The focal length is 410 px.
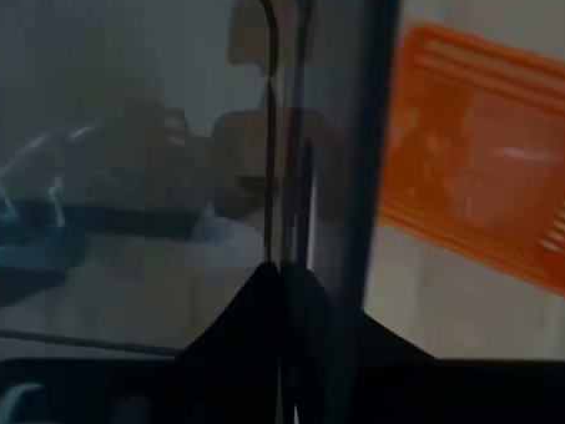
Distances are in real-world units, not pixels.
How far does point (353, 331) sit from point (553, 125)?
278mm

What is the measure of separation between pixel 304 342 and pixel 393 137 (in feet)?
0.80

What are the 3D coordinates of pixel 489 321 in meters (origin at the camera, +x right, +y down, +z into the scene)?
(0.151, 0.080, 0.307)

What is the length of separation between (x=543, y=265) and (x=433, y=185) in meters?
0.08

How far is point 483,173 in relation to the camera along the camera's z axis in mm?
292

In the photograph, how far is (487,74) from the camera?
0.26 metres

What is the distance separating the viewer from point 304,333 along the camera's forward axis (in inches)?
3.12

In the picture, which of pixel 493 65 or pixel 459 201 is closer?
pixel 493 65

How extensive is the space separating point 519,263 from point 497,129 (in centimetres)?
9.2

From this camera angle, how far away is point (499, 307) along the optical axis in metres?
0.30

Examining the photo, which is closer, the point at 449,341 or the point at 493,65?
the point at 493,65

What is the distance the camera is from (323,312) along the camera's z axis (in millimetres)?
76

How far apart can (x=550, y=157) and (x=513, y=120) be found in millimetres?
35

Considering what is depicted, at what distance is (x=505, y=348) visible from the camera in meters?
0.31

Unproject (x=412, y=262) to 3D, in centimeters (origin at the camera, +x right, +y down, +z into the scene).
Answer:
(9.6, 3.8, 31.0)

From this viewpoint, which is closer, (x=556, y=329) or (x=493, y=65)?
(x=493, y=65)

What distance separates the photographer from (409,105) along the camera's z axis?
0.960 feet

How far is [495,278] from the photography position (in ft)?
0.99

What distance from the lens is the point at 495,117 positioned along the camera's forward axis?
285 millimetres

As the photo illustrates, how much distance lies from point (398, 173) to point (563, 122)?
0.10 metres

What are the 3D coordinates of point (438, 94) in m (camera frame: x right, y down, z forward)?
(0.107, -0.081, 0.288)
